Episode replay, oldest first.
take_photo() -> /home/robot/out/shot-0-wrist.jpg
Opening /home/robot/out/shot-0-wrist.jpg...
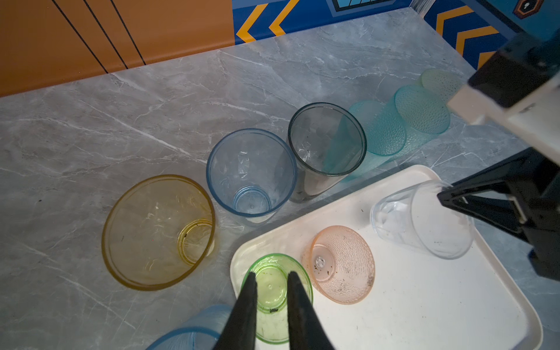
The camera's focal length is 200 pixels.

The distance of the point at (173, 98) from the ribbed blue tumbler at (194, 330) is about 36 centimeters.
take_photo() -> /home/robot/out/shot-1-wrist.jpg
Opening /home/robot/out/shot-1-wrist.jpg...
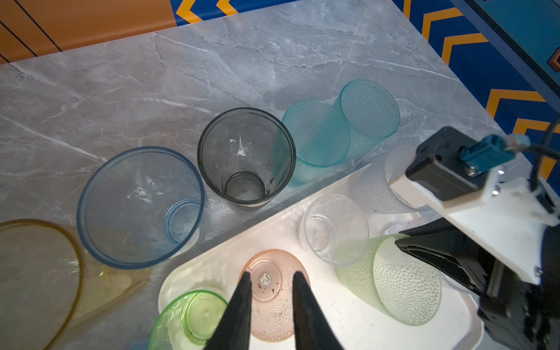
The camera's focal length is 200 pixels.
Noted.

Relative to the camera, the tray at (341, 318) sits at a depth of 26 centimeters.
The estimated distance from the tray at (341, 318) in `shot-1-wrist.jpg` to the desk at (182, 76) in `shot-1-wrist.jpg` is 43 centimeters.
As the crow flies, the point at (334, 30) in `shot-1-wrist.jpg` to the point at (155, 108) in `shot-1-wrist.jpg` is 41 centimeters.
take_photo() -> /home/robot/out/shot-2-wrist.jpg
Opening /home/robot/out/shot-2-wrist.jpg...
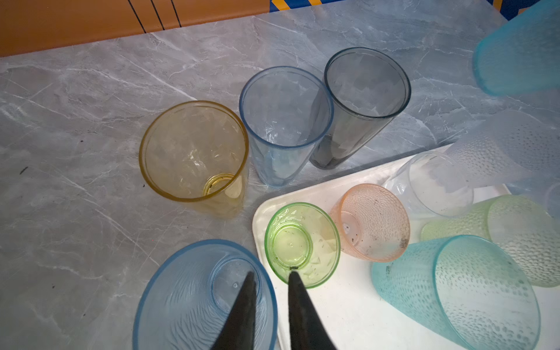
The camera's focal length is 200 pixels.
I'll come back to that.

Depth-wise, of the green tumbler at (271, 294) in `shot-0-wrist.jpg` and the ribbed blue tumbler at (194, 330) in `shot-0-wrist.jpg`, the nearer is the ribbed blue tumbler.
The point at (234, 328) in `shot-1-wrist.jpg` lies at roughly 6 centimeters from the camera.
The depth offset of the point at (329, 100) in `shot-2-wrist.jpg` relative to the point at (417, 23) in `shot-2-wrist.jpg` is -27 centimeters.
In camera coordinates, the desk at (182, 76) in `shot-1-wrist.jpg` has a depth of 34 centimeters.
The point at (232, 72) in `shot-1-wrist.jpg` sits 36 centimeters from the camera.
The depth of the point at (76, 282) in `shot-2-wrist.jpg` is 24 centimeters.
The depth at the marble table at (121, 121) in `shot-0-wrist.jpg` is 34 centimeters.
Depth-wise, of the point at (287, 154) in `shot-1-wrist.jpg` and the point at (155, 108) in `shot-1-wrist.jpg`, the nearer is the point at (287, 154) in `shot-1-wrist.jpg`.
